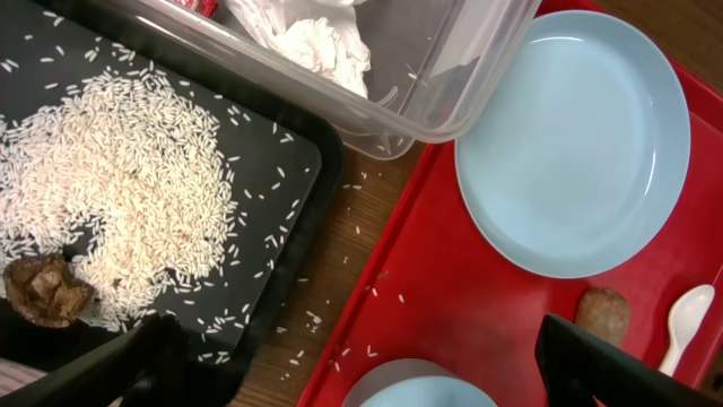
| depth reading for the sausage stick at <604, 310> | 27cm. |
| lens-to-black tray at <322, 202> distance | 24cm. |
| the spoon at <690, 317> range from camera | 30cm. |
